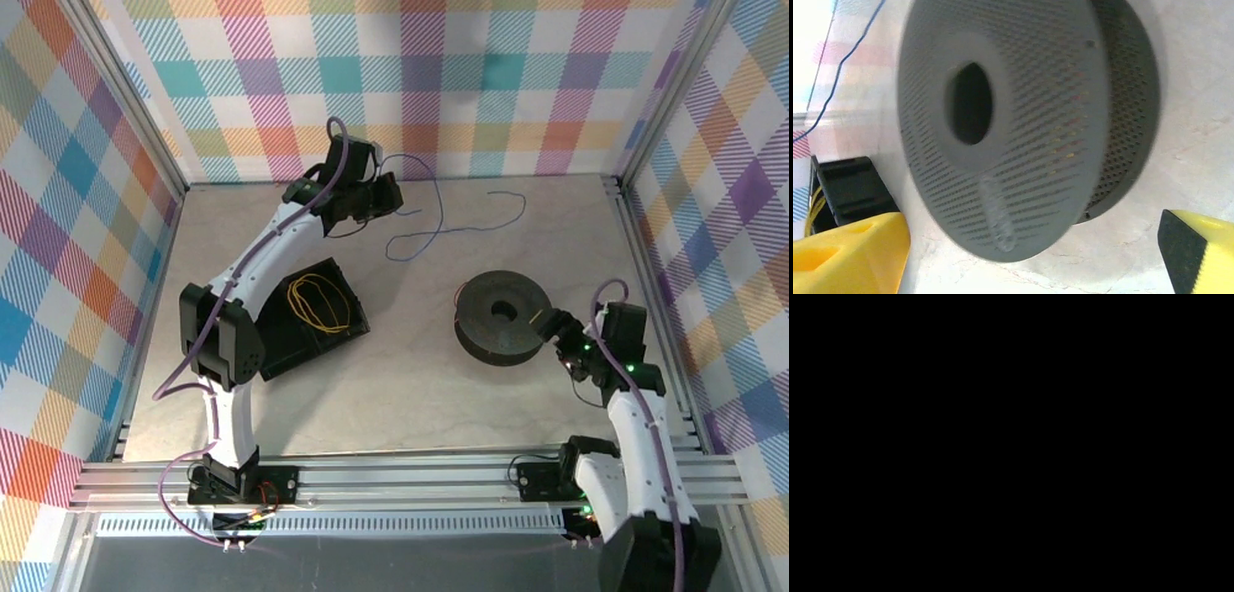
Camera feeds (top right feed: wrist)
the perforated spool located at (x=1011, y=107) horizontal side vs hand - left
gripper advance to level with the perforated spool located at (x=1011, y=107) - 3 in
